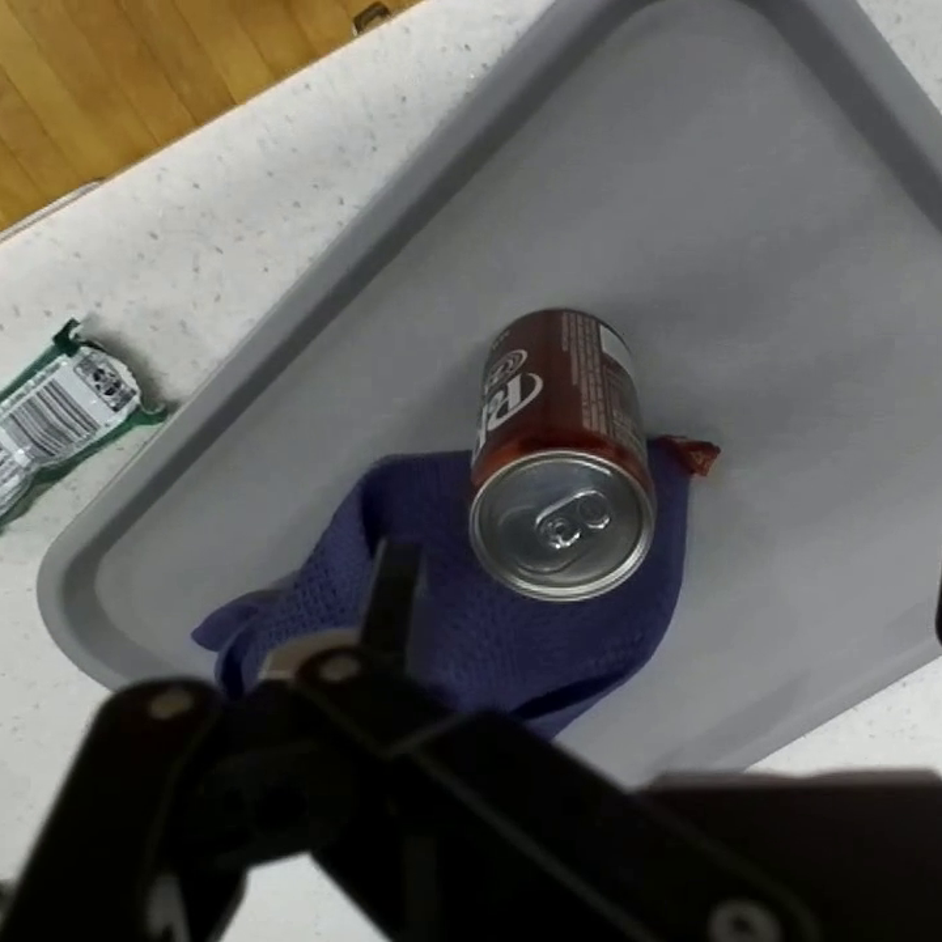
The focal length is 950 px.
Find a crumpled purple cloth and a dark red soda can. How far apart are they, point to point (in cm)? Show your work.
Crumpled purple cloth: pixel (563, 654), depth ≈ 38.4 cm
Dark red soda can: pixel (563, 394), depth ≈ 29.1 cm
Difference in the image plane ≈ 9.9 cm
Depth difference = 38.4 - 29.1 = 9.3 cm
Total distance = √(difference in the image plane² + depth difference²) = √(9.9² + 9.3²) = 13.6 cm
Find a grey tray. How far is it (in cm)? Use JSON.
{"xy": [772, 223], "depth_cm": 33.6}
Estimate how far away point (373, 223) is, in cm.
32.7
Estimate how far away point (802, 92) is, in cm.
31.3
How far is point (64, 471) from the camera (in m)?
0.393
